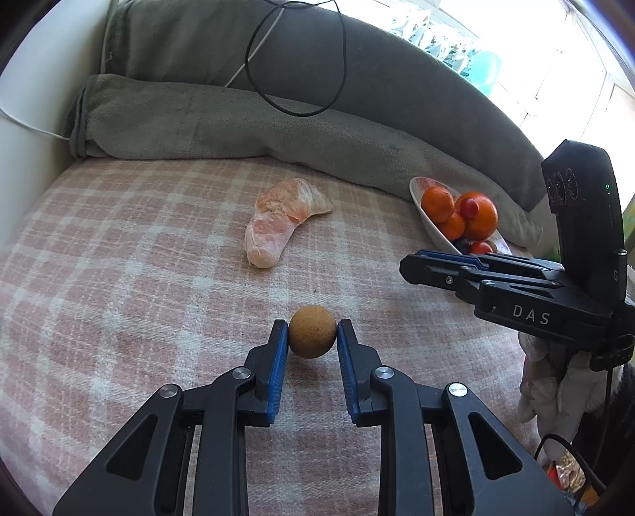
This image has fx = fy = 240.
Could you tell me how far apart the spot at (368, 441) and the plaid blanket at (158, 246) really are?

About 0.176 m.

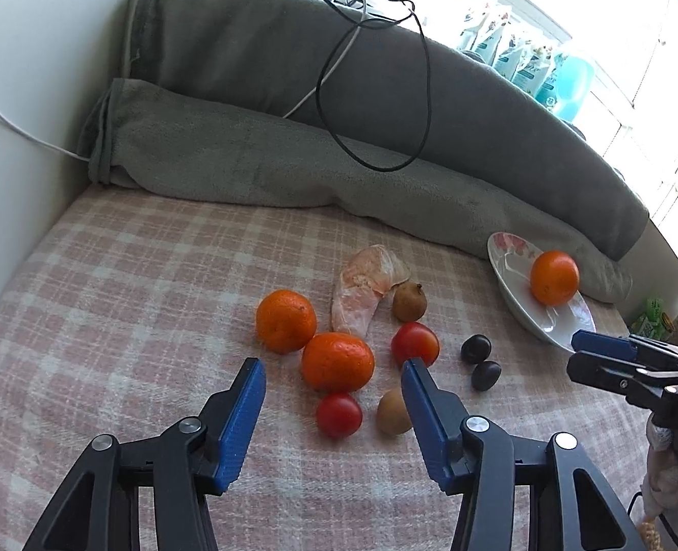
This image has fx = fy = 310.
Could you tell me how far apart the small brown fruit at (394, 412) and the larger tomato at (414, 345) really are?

About 0.049 m.

